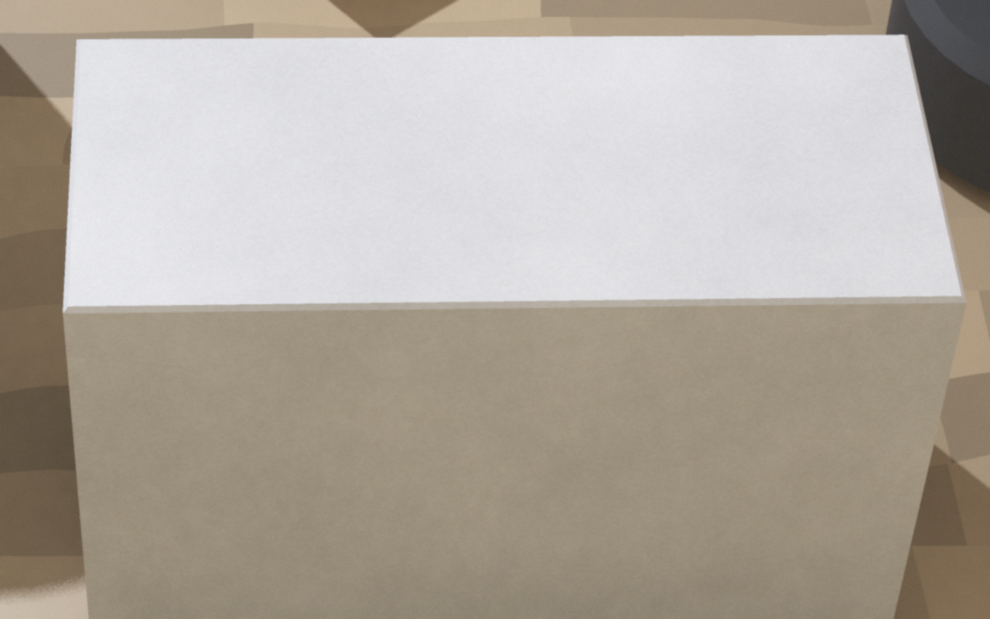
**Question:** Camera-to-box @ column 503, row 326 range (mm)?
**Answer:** 489

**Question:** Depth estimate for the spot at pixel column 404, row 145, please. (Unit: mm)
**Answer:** 509

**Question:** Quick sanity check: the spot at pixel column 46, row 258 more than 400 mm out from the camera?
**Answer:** yes

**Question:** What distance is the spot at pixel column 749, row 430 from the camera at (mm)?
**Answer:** 511

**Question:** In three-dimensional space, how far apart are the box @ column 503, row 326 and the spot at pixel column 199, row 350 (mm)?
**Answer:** 49

